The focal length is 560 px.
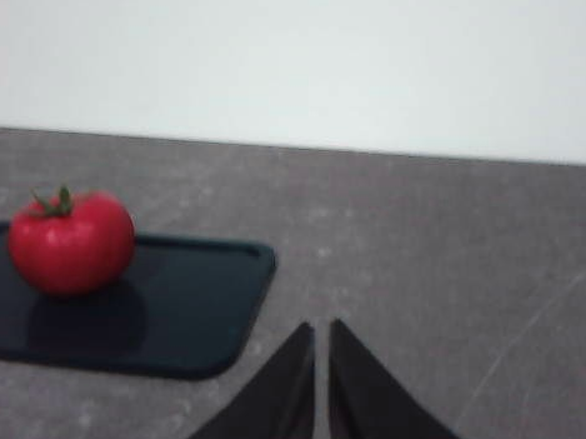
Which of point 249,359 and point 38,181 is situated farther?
point 38,181

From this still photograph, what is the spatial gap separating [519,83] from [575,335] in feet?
1.216

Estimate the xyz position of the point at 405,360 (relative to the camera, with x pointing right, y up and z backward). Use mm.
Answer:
(72, -90, -359)

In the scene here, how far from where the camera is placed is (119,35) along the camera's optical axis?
2.330ft

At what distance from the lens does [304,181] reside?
2.054ft

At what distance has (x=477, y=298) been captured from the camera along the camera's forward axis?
422 mm

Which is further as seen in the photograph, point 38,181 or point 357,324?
point 38,181

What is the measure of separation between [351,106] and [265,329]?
390 mm

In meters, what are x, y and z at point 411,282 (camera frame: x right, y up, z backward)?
(0.094, -0.049, -0.442)

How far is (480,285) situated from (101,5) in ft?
1.831

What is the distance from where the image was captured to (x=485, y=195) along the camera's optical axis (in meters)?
0.598

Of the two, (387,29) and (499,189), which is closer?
(499,189)

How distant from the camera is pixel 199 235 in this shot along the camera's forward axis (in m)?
0.509

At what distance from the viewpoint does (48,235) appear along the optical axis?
1.260 ft

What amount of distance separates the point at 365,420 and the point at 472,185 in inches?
22.76

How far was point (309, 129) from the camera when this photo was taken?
721 millimetres

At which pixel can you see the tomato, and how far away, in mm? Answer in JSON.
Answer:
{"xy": [73, 242], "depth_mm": 386}

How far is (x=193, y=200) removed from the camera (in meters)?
0.577
